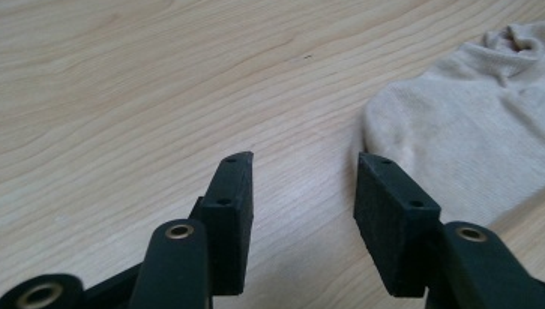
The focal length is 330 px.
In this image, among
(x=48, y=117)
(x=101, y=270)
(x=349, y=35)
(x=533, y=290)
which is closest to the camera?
(x=533, y=290)

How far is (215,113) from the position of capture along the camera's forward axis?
0.181 m

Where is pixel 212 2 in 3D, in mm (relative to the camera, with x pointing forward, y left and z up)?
(251, 46, 117)

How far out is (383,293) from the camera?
125 mm

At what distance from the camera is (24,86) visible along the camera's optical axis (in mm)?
194

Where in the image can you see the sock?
(493, 131)

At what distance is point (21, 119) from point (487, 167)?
240mm

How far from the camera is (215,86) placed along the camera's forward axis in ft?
0.637

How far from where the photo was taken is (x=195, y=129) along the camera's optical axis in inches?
6.85

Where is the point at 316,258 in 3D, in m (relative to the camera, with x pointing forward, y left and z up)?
(0.133, -0.018, -0.043)

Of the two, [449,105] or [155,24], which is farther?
[155,24]

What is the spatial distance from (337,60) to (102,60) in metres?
0.149

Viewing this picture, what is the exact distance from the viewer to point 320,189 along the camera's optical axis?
0.152m

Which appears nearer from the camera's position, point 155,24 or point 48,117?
point 48,117

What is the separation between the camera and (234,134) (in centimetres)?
17.2

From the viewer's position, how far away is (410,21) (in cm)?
23.4

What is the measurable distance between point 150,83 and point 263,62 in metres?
0.070

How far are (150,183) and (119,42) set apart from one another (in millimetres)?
120
